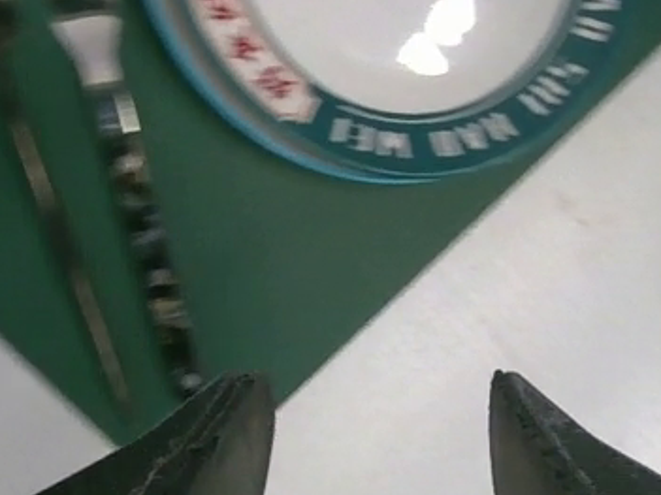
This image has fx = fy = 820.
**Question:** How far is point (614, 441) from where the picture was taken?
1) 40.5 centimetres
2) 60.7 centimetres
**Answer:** 1

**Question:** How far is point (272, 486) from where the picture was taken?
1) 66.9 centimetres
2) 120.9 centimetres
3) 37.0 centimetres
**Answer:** 3

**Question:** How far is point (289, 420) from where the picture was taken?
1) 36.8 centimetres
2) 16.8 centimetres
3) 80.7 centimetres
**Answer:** 1

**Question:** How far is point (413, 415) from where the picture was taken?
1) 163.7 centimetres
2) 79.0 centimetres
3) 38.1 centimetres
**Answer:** 3

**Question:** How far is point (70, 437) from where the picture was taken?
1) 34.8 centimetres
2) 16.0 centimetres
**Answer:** 1

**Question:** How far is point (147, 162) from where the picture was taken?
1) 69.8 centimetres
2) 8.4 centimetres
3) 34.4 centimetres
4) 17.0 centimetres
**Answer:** 3

